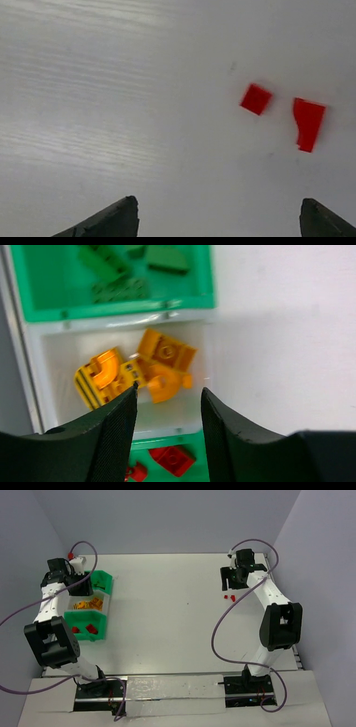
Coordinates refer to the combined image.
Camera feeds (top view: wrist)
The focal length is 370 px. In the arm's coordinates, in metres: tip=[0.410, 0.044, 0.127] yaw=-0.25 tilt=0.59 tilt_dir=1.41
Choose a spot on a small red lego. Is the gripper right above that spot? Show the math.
Small red lego: pixel (255, 100)
Spot straight below the gripper: (233, 140)
Offset right in the image ≈ 0.015 m
Offset up in the image ≈ 0.030 m
Image right, in the arm's axes = (cos(yaw), sin(yaw)) = (cos(-0.25), sin(-0.25)) = (0.969, -0.247)
Image up, in the arm's axes = (-sin(yaw), cos(yaw)) = (0.247, 0.969)
Move = offset right · image right + offset up · image up = 0.015 · (0.969, -0.247) + 0.030 · (0.247, 0.969) = (0.022, 0.025) m
New position = tip + move = (0.410, 0.044) + (0.022, 0.025) = (0.432, 0.069) m
Distance to move = √(0.022² + 0.025²) = 0.033 m
Lined up (within 0.02 m)? 0.033 ≥ 0.02, so no
